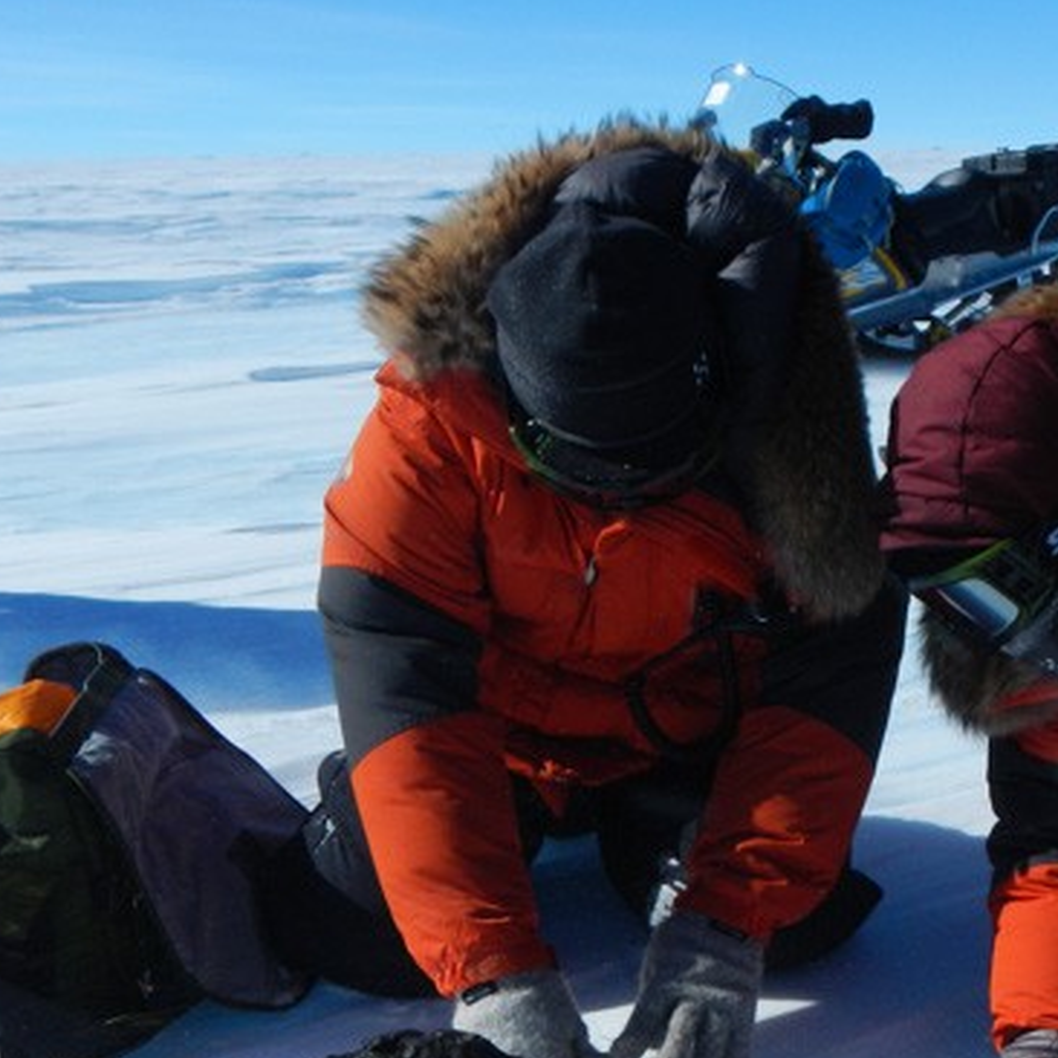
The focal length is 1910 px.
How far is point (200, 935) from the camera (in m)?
2.244
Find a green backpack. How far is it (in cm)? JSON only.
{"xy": [82, 877], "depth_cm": 215.9}
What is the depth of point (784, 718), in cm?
223.0
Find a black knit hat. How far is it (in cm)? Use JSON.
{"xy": [608, 336], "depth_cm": 187.1}
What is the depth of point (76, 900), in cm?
215.0
